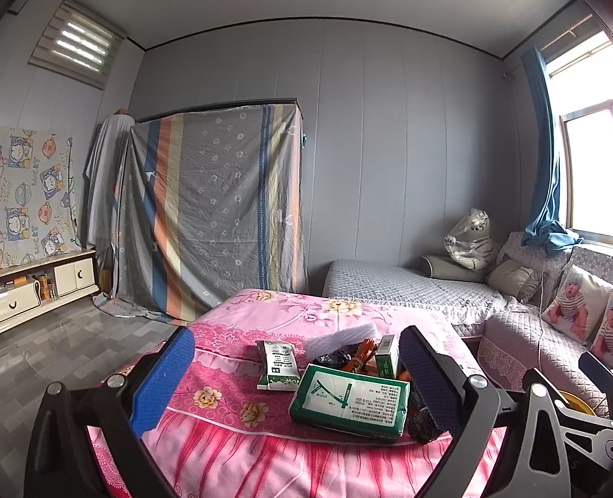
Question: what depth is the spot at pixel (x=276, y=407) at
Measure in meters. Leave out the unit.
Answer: 0.336

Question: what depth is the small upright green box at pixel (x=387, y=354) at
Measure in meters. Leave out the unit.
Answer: 0.365

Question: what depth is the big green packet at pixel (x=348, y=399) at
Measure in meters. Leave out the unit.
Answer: 0.296

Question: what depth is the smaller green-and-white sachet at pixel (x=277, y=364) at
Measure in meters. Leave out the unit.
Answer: 0.418

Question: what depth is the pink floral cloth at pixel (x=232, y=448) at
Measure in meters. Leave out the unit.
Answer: 0.242

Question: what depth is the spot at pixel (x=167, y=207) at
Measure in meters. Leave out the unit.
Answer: 1.687

